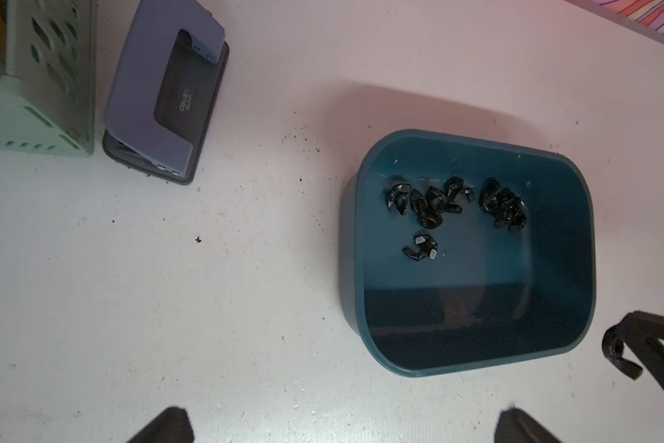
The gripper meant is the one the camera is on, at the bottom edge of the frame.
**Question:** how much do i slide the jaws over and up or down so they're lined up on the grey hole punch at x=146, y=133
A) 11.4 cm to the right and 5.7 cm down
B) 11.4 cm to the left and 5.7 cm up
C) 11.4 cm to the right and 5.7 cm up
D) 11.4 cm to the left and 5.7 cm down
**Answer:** B) 11.4 cm to the left and 5.7 cm up

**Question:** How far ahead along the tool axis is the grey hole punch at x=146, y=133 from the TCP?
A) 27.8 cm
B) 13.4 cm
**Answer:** B) 13.4 cm

